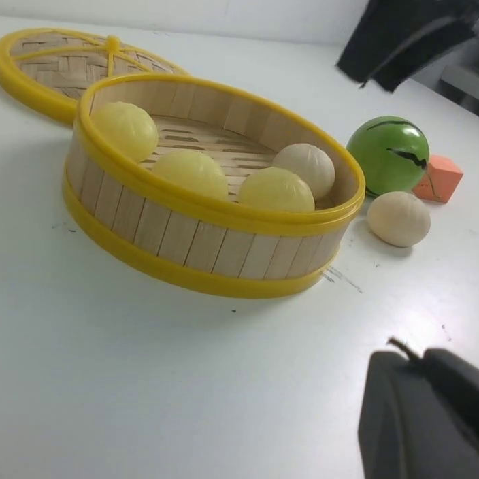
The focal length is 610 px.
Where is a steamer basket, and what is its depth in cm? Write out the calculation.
Location: (223, 248)
Endpoints: (71, 142), (344, 233)
Size in pixels = √((344 - 71)² + (233 - 142)²) = 288 px
True size ≈ 19.9 cm
Depth = focal length · true size / size in pixels = 610 · 19.9 / 288 = 42.1 cm
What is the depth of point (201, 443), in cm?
30.3
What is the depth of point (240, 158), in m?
0.524
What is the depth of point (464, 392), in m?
0.099
